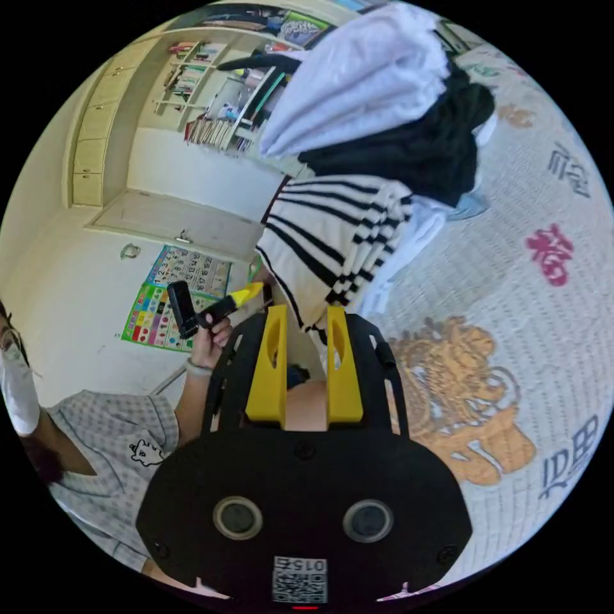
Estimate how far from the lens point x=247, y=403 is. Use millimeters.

62 millimeters

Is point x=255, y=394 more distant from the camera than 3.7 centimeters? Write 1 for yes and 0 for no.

1

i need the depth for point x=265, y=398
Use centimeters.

6.4 centimeters

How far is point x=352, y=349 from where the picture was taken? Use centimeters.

8.4 centimeters

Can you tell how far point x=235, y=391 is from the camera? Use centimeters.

6.6 centimeters

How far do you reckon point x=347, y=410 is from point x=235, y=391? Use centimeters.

4.5 centimeters

